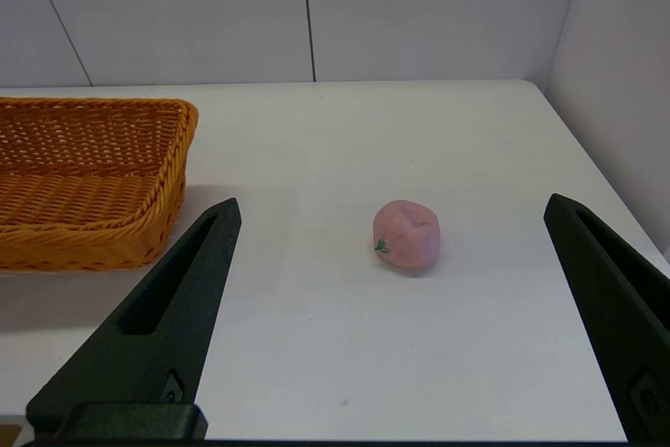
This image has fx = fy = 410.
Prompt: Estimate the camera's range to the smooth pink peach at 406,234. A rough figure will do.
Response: 35 cm

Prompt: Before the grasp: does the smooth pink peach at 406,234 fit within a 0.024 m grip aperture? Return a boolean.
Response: False

